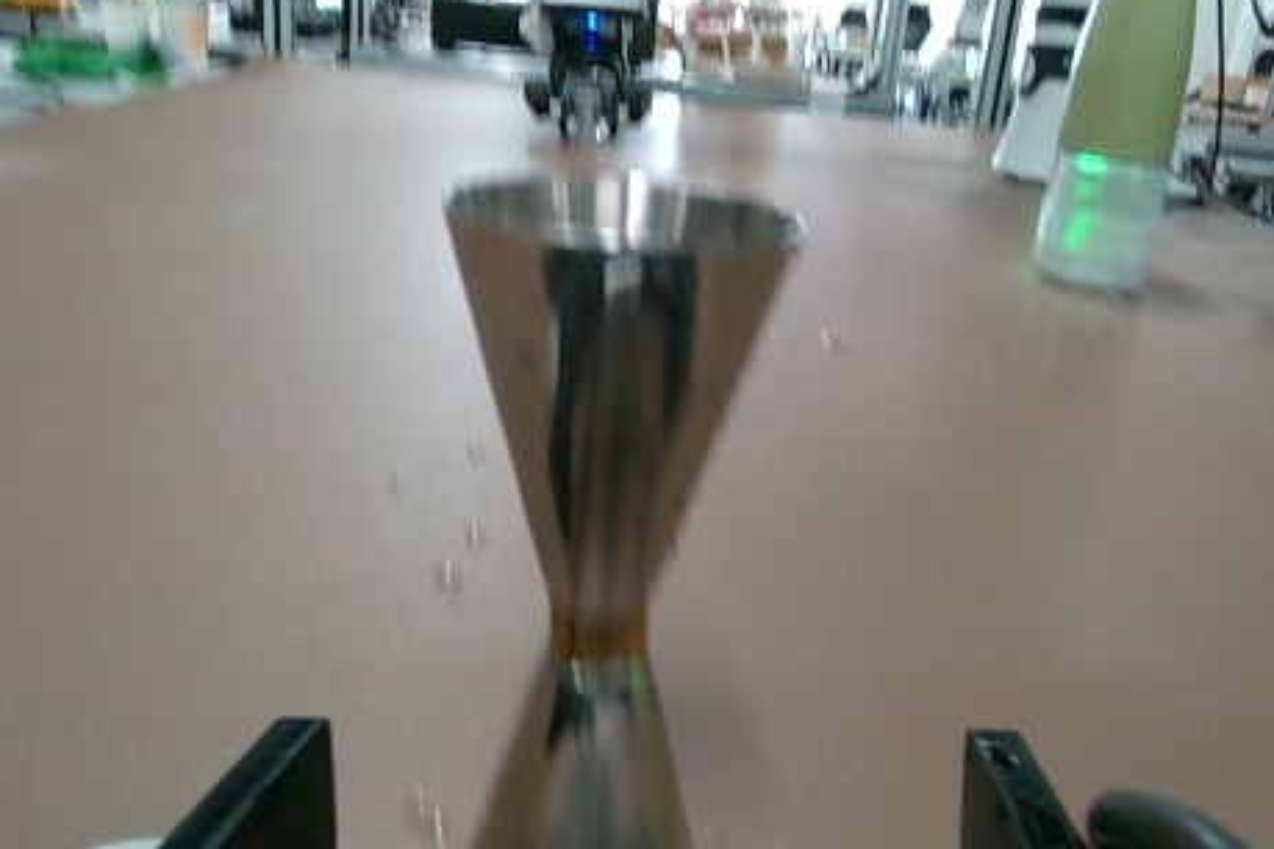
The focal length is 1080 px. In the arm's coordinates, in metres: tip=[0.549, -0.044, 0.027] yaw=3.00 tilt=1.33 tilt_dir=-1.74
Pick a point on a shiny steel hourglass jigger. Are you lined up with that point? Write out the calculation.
Shiny steel hourglass jigger: at (614, 556)
Spot straight below the gripper: (648, 779)
Gap right in the picture ≈ -0.007 m
Gap up in the picture ≈ -0.006 m (measured in the arm's xy plane; from this camera angle, the point appears above the landing spot)
Picture right, in the arm's axes = (cos(yaw), sin(yaw)) = (cos(3.00), sin(3.00)) = (-0.990, 0.141)
Picture up, in the arm's axes = (-sin(yaw), cos(yaw)) = (-0.141, -0.990)
Move = gap right × picture right + gap up × picture up = -0.007 × (-0.990, 0.141) + (-0.006) × (-0.141, -0.990) = (0.008, 0.005) m
New position = tip + move = (0.549, -0.044) + (0.008, 0.005) = (0.557, -0.039) m
Distance to move = √(0.008² + 0.005²) = 0.009 m
Lined up (within 0.02 m)? 0.009 < 0.02, so yes
